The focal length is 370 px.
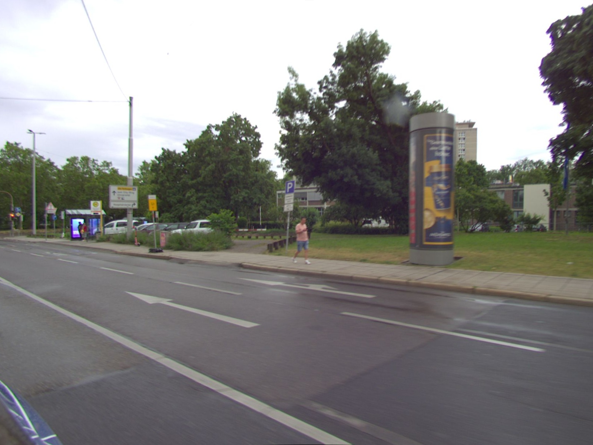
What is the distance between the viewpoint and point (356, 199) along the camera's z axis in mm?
24937

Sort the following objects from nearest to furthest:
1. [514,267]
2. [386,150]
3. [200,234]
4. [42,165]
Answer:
[514,267] < [200,234] < [386,150] < [42,165]

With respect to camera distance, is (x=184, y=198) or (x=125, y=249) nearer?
(x=125, y=249)

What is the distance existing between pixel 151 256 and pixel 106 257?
233cm

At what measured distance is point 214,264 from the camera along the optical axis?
14.9 m

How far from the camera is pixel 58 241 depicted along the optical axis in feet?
120

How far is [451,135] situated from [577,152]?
12148 millimetres

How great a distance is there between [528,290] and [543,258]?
414 centimetres

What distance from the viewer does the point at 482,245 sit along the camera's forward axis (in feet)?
47.3

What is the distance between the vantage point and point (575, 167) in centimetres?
1910

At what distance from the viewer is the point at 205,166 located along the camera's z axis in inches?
2282

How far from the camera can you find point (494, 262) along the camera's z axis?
10.8m

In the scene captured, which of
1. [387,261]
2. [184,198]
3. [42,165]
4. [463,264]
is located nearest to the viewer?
[463,264]

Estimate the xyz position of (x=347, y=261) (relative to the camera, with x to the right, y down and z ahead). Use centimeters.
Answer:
(184, 136, 1308)

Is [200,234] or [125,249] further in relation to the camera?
[125,249]

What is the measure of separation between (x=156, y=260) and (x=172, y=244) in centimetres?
420

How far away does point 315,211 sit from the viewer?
47.5 meters

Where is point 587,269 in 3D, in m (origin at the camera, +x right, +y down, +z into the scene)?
(7.41, 1.17, 9.12)

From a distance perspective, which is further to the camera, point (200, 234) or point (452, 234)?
point (200, 234)

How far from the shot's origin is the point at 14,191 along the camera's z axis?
63511 mm

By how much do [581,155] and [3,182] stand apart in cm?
7703

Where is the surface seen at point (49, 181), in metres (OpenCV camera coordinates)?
(-43.74, -7.02, 67.53)

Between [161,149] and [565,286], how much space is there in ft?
202
